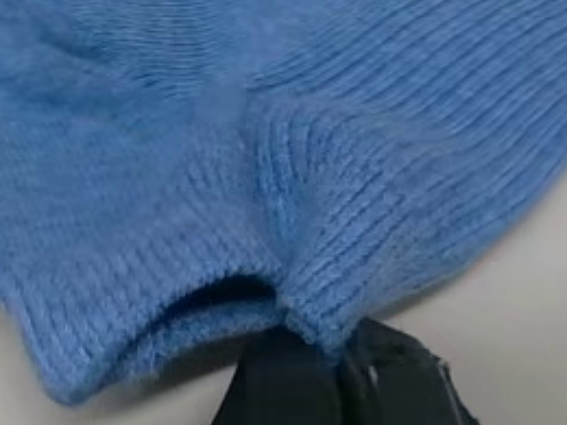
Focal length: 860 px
Need depth of the surface at (136, 245) from the camera.
Answer:
0.093 m
How far is the surface at (469, 134) located from the surface at (299, 33)?
Answer:
0.029 m
0.19 m: is the surface at (299, 33) farther than that from the camera? True or false?
Answer:
False
Between the surface at (151, 131) and the surface at (356, 343), which is nearer the lens?
Answer:
The surface at (356, 343)
Could you estimate how far the surface at (498, 360) is from the camera?
Answer:
0.098 m
Does the surface at (469, 134) fall at a range of less than 0.2 m from the camera? True or false?
Answer:
True
I'd like the distance from the camera to the surface at (164, 44).
Answer:
0.124 m
Roughly how far is the surface at (356, 343) from the surface at (498, 360) in the actual scene?
Answer:
0.024 m
